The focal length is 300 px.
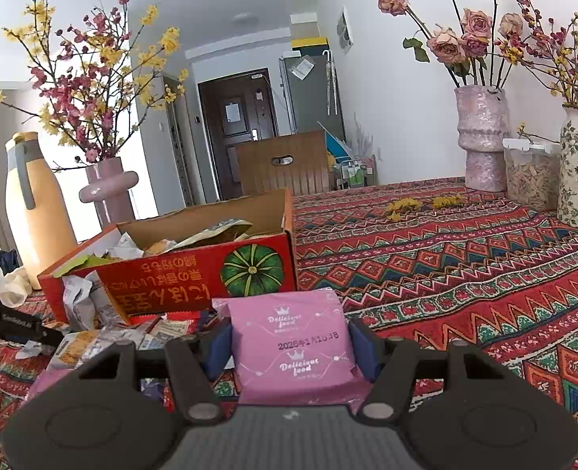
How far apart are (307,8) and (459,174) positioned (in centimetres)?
332.4

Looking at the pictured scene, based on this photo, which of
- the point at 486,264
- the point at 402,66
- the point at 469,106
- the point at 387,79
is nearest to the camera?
the point at 486,264

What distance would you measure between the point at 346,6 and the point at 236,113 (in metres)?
3.054

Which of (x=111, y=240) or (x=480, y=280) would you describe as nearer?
(x=480, y=280)

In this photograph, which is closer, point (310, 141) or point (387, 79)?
point (310, 141)

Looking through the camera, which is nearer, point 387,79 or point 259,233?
point 259,233

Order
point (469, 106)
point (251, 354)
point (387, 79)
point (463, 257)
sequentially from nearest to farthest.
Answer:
point (251, 354) < point (463, 257) < point (469, 106) < point (387, 79)

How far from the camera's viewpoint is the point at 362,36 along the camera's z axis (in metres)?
1.577

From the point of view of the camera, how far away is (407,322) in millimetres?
214

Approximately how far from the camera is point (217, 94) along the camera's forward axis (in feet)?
14.127

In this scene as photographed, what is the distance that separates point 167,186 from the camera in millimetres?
3070

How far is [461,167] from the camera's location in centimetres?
90.0

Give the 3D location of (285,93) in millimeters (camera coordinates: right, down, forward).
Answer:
(-46, -1505, 2908)

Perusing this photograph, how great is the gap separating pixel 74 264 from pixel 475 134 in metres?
0.727

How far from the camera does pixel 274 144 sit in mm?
1245

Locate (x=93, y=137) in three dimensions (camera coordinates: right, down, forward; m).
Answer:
(-0.405, -0.210, 0.496)

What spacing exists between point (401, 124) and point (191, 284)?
1.449 metres

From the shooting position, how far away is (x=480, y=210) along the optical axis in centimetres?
43.4

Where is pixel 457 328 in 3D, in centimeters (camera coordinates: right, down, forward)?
(12.9, 6.9, 19.2)

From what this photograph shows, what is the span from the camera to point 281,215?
1.557 feet

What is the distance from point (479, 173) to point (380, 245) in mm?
388

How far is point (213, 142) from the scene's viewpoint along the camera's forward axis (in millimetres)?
4577

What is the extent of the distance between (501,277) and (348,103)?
2614mm
